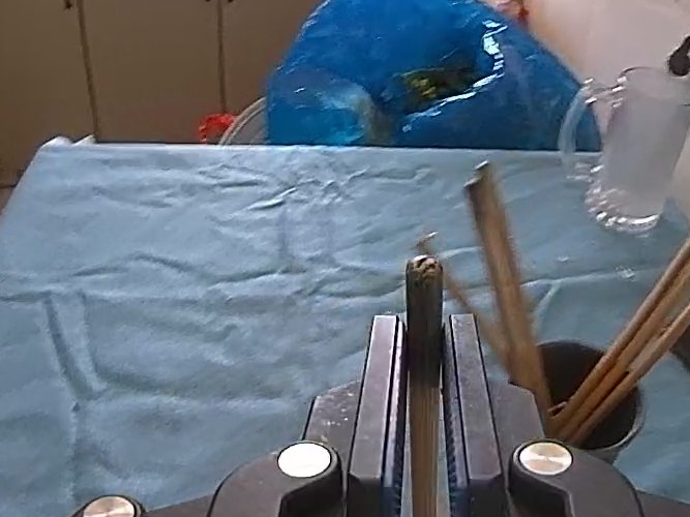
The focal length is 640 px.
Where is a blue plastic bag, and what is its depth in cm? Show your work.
Pixel: (392, 35)
Edges: (290, 49), (552, 55)
Apparent span = √((552 - 290)² + (55 - 49)²) = 262 px
True span ≈ 37.6 cm
Depth = focal length × true span / apparent span = 640 × 37.6 / 262 = 91.8 cm
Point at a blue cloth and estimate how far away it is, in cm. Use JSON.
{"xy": [151, 325], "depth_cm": 44.8}
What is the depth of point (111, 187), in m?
0.58
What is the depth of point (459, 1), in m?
0.92
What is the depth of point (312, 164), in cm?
65.2
